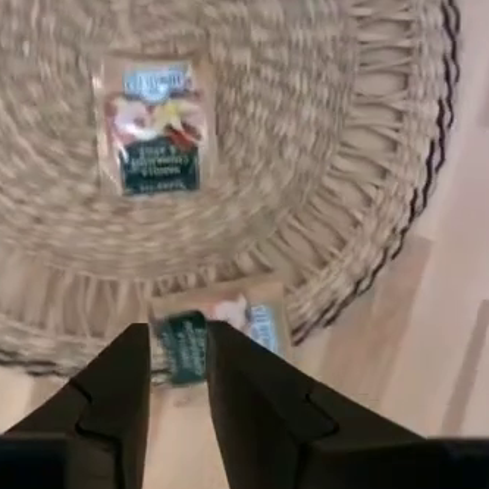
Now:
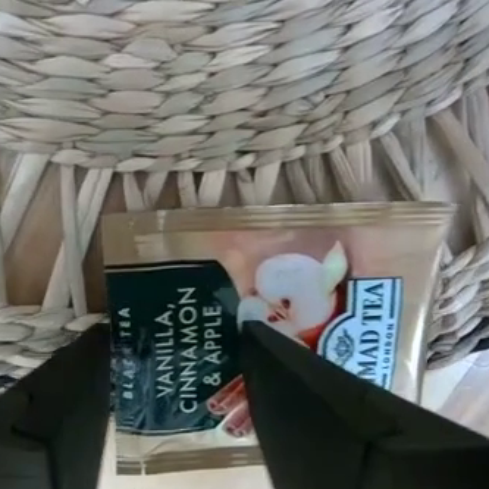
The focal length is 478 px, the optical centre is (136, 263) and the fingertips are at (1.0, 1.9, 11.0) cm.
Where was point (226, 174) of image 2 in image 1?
[195, 274]
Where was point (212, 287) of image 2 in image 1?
[197, 319]
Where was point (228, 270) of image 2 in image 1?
[202, 312]
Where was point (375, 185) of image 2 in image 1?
[254, 267]
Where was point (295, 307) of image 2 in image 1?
[233, 320]
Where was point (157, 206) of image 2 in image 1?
[172, 291]
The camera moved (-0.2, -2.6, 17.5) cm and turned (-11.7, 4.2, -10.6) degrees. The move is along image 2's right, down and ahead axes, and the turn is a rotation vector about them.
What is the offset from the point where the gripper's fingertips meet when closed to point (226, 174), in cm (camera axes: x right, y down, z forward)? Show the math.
Same point in image 1: (195, 274)
Lens distortion: small
Without the rotation = (195, 274) rotated by (11.7, -4.2, 10.6) degrees = (166, 184)
Parallax in x = 166 - 226 = -60 px
Pixels from centre = 166 - 136 = 30 px
Depth = (focal length * move right - pixels from centre * move ahead) / parallax = (478 * (-0.2) - 30 * 17.5) / (-60) = (-95.6 - 525) / (-60) = -620.6 / (-60) = 10.3 cm
Right of the camera = (x - centre x) * depth / focal length = (226 - 136) * 10.3 / 478 = 1.9 cm
Down from the camera = (y - centre y) * depth / focal length = (174 - 263) * 10.3 / 478 = -1.9 cm
Offset = (right, down, depth) - fingertips = (1.9, -1.9, 10.3) - (1.0, 1.9, 11.0) = (0.9, -3.8, -0.7) cm
Between the fingers? no
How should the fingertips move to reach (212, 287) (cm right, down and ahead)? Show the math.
Same point in image 1: (197, 319)
Lens distortion: small
Without the rotation = (197, 319) rotated by (11.7, -4.2, 10.6) degrees = (159, 228)
Parallax in y = 228 - 287 = -59 px
Pixels from centre = 228 - 263 = -35 px
Depth = (focal length * move down - pixels from centre * move ahead) / parallax = (478 * (-2.6) - (-35) * 17.5) / (-59) = (-1242.8 - (-612.5)) / (-59) = -630.3 / (-59) = 10.7 cm
Right of the camera = (x - centre x) * depth / focal length = (212 - 136) * 10.7 / 478 = 1.7 cm
Down from the camera = (y - centre y) * depth / focal length = (287 - 263) * 10.7 / 478 = 0.5 cm
Offset = (right, down, depth) - fingertips = (1.7, 0.5, 10.7) - (1.0, 1.9, 11.0) = (0.7, -1.4, -0.3) cm
Between the fingers? maybe
